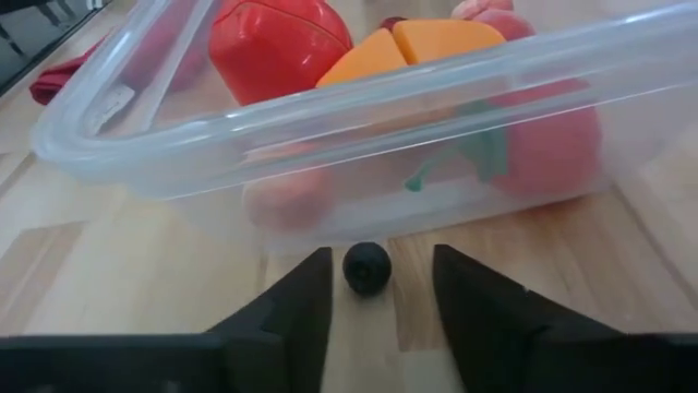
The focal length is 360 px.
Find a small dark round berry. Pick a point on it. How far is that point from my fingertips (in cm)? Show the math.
Where the fingertips would meet: pixel (384, 258), depth ≈ 10.9 cm
Small dark round berry: pixel (366, 266), depth ≈ 9.9 cm
Forward = object depth − fingertip depth = 9.9 − 10.9 = -1.0 cm
Right of the fingertips ≈ -0.6 cm
Down from the fingertips ≈ 0.1 cm
Straight-line distance = √(forward² + right² + down²) = √((-1.0)² + (-0.6)² + 0.1²) = 1.2 cm
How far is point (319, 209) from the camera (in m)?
0.098
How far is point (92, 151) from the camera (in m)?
0.071
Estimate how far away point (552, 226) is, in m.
0.103
